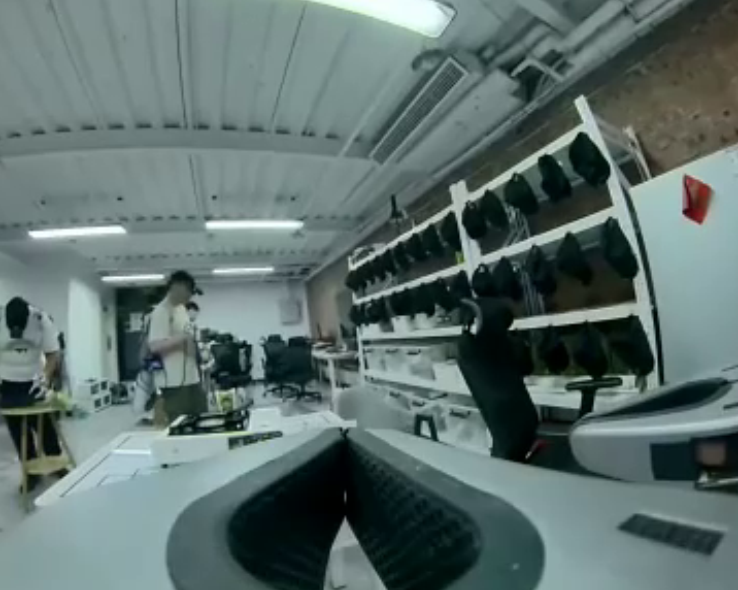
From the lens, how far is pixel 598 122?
4.413 ft

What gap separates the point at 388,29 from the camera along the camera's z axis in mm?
1700

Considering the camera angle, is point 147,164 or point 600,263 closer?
point 600,263

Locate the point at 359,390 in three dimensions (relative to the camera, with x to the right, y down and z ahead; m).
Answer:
(-0.047, 0.535, 1.700)

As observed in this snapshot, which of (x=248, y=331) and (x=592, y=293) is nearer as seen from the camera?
(x=592, y=293)

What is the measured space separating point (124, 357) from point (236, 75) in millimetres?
5525

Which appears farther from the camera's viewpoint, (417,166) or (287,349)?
(287,349)

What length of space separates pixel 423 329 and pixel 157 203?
11.892ft

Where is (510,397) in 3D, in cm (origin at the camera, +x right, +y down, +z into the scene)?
(59.7, 43.0, 124.6)

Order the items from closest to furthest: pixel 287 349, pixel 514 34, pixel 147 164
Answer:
pixel 514 34
pixel 147 164
pixel 287 349

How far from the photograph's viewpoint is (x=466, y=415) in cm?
223.5

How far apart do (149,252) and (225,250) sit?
54.43 inches

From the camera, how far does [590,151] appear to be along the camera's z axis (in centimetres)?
127.0

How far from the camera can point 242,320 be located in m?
5.411

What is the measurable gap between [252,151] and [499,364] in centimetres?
253.0

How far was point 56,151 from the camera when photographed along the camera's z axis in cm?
170.2

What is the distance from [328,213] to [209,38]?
135.78 inches

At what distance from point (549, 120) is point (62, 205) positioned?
532.9 centimetres

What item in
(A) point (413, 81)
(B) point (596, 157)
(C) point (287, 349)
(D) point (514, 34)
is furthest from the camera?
(C) point (287, 349)

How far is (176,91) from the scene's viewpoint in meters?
1.833

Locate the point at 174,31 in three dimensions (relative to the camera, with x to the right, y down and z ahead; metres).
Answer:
(-1.177, -1.641, 1.339)

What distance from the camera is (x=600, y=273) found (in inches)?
73.91

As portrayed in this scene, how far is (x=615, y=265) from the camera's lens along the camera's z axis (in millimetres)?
1266
